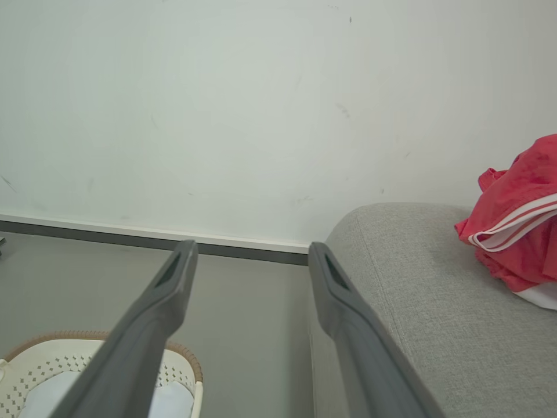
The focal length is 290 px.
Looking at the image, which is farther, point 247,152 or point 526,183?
point 247,152

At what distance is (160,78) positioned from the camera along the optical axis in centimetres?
60.9

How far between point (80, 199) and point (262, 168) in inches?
20.81

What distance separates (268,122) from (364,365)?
626 millimetres

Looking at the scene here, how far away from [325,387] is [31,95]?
0.86m

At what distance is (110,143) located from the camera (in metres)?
0.68

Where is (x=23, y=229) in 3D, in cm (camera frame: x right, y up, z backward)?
(-79.5, -6.0, -79.9)

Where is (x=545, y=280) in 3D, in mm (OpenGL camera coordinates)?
(231, -61, -247)

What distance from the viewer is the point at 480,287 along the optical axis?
0.929 ft

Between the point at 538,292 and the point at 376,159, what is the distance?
0.46 m

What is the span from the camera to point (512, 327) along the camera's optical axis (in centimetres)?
24.0

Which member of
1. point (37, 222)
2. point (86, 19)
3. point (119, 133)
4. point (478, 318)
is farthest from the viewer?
point (37, 222)

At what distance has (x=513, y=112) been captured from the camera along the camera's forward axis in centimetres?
61.2

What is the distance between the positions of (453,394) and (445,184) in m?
0.59

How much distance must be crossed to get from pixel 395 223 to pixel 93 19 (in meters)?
0.69

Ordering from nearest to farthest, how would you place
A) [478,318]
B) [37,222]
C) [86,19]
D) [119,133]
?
[478,318], [86,19], [119,133], [37,222]

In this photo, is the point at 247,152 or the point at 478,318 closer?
the point at 478,318

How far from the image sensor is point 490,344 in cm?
23.0

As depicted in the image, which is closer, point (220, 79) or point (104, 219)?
point (220, 79)

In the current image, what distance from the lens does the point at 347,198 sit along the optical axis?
28.50 inches

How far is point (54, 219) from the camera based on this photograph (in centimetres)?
78.8

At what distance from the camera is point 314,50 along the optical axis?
1.897 ft

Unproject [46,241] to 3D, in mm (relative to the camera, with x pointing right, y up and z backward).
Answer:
(-711, -98, -795)
